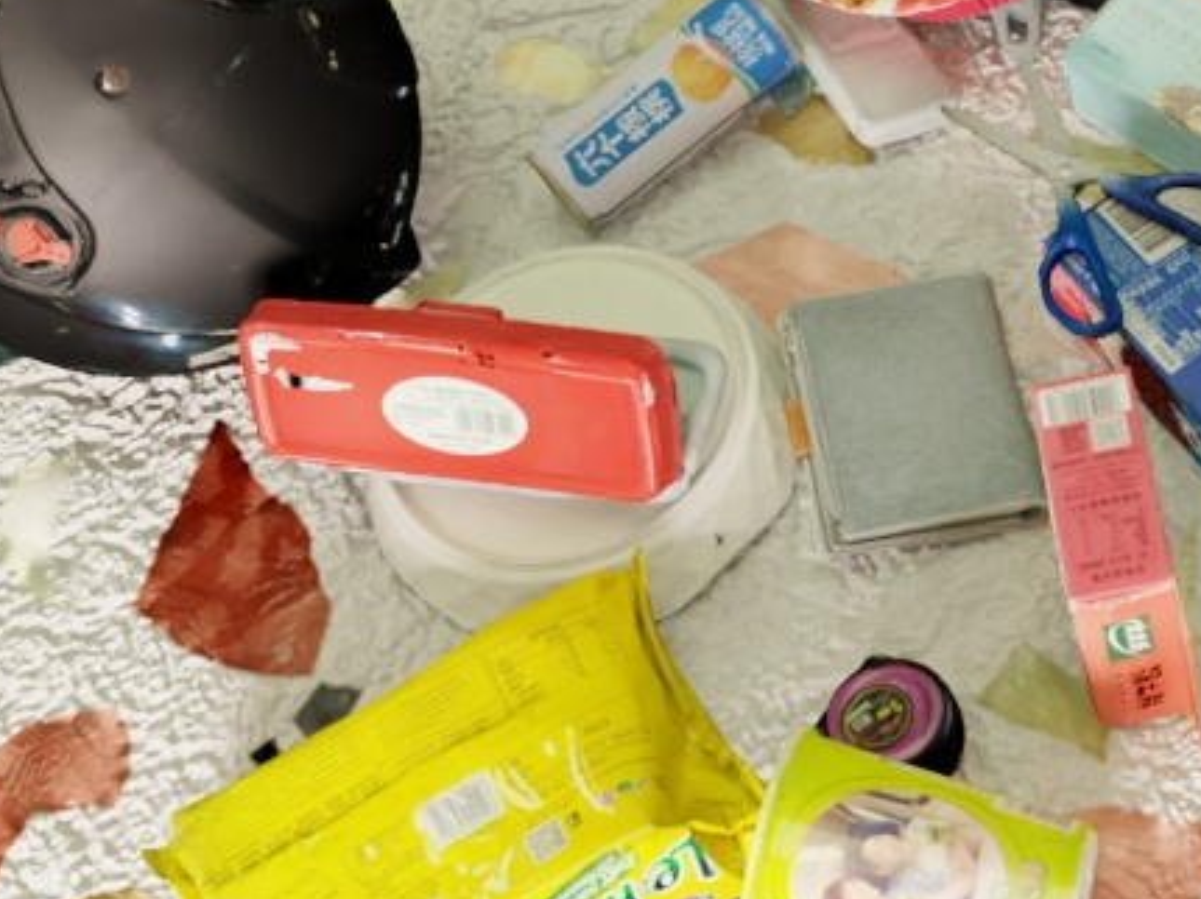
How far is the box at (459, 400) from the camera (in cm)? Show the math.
Endpoints: (240, 367), (682, 416)
True span ~ 19.6 cm
Span in pixels = sqrt((682 - 240)**2 + (416 - 367)**2) = 445 px
Focal length ~ 2560 px
Depth = focal length * true span / span in pixels = 2560 * 19.6 / 445 = 112.8 cm
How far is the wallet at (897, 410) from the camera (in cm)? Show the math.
Endpoints: (893, 283), (946, 540)
True span ~ 11.7 cm
Span in pixels = sqrt((946 - 893)**2 + (540 - 283)**2) = 262 px
Depth = focal length * true span / span in pixels = 2560 * 11.7 / 262 = 114.3 cm
